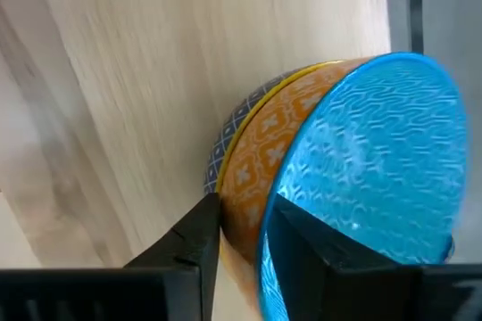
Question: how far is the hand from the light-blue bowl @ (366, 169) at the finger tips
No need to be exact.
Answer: 8 centimetres

